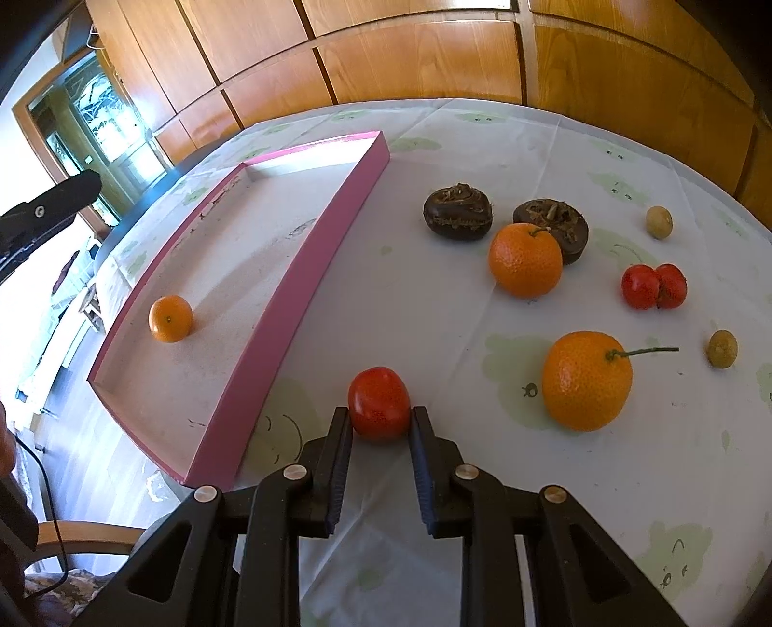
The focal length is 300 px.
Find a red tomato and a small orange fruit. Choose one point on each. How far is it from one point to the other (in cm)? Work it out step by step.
Red tomato: at (379, 401), depth ≈ 11.4 cm
Small orange fruit: at (524, 255), depth ≈ 12.5 cm
Offset in the image plane ≈ 9.3 cm
Depth offset = 12.5 - 11.4 = 1.1 cm
Straight-line distance = √(offset in the image plane² + depth offset²) = √(9.3² + 1.1²) = 9.4 cm
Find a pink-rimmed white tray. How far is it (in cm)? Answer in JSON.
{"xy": [250, 255], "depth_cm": 21.5}
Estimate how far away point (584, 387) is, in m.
0.089
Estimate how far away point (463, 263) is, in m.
0.166
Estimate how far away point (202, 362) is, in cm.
16.9
